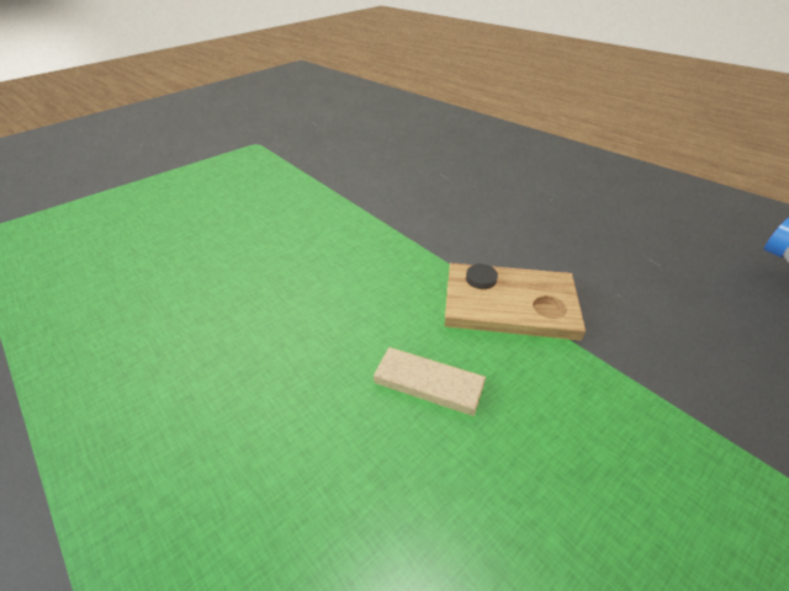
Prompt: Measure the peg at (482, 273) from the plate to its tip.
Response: approx. 0.6 cm

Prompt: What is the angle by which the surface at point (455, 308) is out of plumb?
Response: approx. 90 degrees

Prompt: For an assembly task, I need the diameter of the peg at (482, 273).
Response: approx. 2.4 cm

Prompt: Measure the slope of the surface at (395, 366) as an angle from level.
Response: approx. 0 degrees

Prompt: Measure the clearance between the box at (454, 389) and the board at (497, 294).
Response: approx. 3.9 cm

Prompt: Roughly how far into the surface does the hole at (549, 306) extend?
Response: approx. 0.8 cm

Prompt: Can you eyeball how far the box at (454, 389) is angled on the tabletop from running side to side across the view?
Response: approx. 22 degrees

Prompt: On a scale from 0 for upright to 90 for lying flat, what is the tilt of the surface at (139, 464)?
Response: approx. 90 degrees

